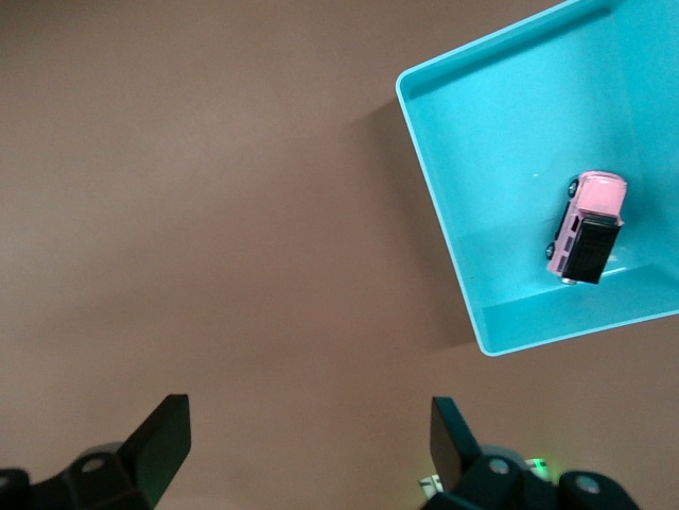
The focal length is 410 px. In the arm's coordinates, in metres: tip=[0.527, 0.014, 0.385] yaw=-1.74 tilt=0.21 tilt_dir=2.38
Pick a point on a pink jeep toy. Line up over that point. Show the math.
Pink jeep toy: at (578, 252)
Spot straight below the gripper: (366, 217)
Offset right in the image ≈ 0.237 m
Offset up in the image ≈ -0.022 m
Image right, in the arm's axes = (cos(yaw), sin(yaw)) = (cos(-1.74), sin(-1.74)) = (-0.168, -0.986)
Image up, in the arm's axes = (-sin(yaw), cos(yaw)) = (0.986, -0.168)
Move = offset right × image right + offset up × image up = 0.237 × (-0.168, -0.986) + (-0.022) × (0.986, -0.168) = (-0.062, -0.230) m
New position = tip + move = (0.527, 0.014) + (-0.062, -0.230) = (0.465, -0.216) m
Distance to move = √((-0.062)² + (-0.230)²) = 0.238 m
Lined up before moving (within 0.02 m)? 0.238 ≥ 0.02, so no
